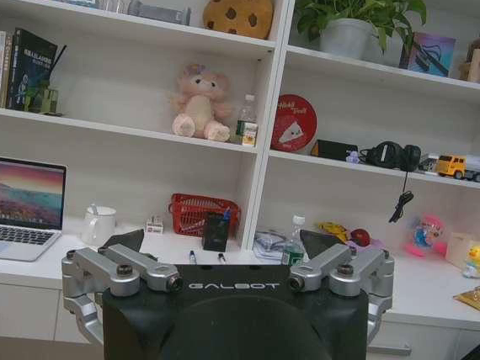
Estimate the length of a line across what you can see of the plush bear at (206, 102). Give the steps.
Actual size ≈ 20.6 cm
Endpoints: (173, 99), (230, 105)
Size in pixels = √((230 - 173)² + (105 - 99)²) = 57 px
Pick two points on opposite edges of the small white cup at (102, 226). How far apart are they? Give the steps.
Actual size ≈ 8.5 cm
Endpoints: (84, 223), (114, 229)
Size in pixels = √((114 - 84)² + (229 - 223)²) = 31 px
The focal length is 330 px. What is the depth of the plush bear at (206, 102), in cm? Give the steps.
Distance from the camera = focal length × actual size / size in pixels = 330 × 20.6 / 57 = 119.3 cm
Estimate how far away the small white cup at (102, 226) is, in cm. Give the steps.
Distance from the camera = focal length × actual size / size in pixels = 330 × 8.5 / 31 = 90.5 cm
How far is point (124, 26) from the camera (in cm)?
106.7
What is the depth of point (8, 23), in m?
1.178
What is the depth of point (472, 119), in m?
1.407
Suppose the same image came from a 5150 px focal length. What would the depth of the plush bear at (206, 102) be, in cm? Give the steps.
Distance from the camera = focal length × actual size / size in pixels = 5150 × 20.6 / 57 = 1861.2 cm
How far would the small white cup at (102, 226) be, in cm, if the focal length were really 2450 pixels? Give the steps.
Distance from the camera = focal length × actual size / size in pixels = 2450 × 8.5 / 31 = 671.8 cm
